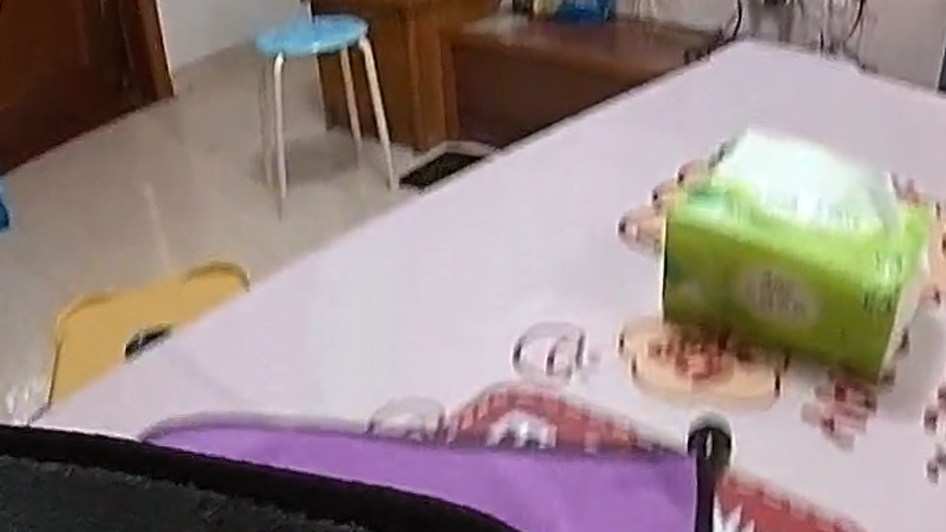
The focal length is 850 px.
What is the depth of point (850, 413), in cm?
41.3
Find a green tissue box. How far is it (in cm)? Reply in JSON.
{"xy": [793, 261], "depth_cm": 42.1}
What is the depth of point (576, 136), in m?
0.695
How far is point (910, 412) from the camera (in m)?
0.413
